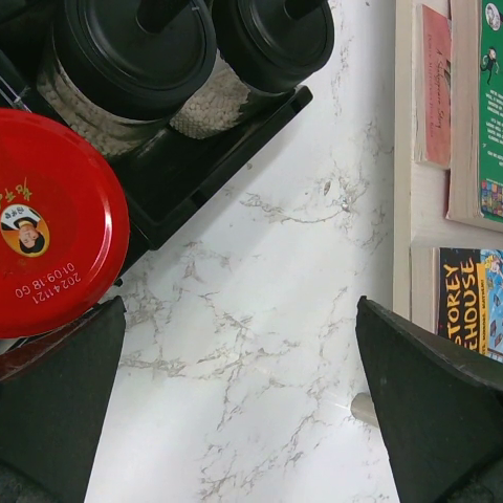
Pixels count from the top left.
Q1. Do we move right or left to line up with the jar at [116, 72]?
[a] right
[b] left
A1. [b] left

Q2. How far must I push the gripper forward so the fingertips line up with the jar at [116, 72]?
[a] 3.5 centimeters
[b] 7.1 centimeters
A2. [b] 7.1 centimeters

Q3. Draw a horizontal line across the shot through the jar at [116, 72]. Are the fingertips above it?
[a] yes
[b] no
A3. [b] no

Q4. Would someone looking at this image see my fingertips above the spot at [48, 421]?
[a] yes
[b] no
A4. [a] yes

